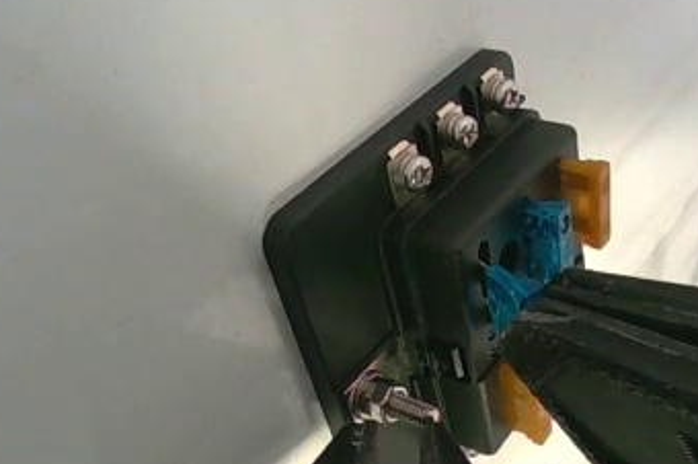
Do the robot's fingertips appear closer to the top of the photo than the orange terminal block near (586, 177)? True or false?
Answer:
False.
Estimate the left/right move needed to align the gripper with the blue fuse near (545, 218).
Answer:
Right by 3.4 cm.
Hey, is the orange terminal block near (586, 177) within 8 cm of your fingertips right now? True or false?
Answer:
True.
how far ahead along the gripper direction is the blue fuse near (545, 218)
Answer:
2.9 cm.
